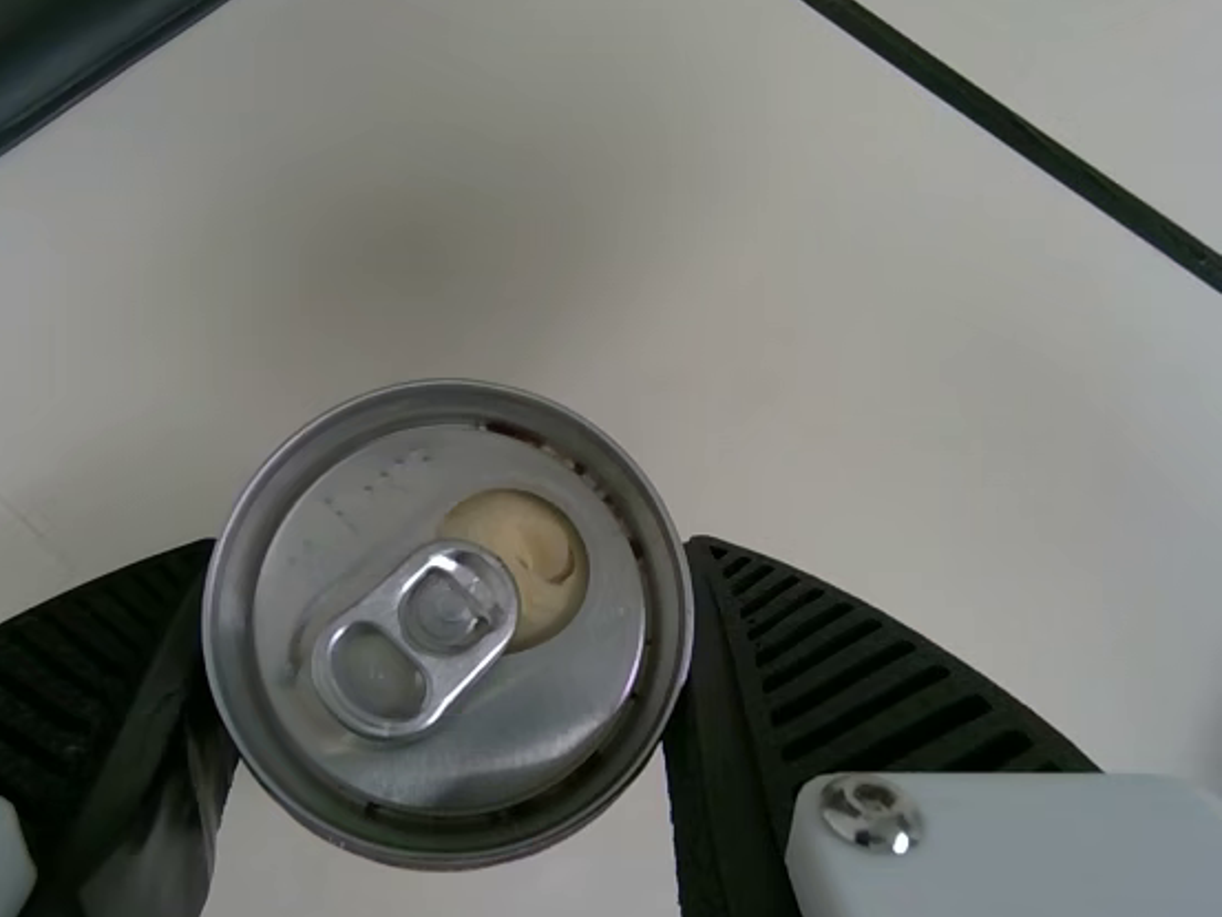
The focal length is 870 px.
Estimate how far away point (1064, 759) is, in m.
0.08
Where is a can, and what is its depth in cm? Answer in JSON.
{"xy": [449, 624], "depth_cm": 9.8}
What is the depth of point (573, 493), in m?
0.11
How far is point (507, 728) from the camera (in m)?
0.10
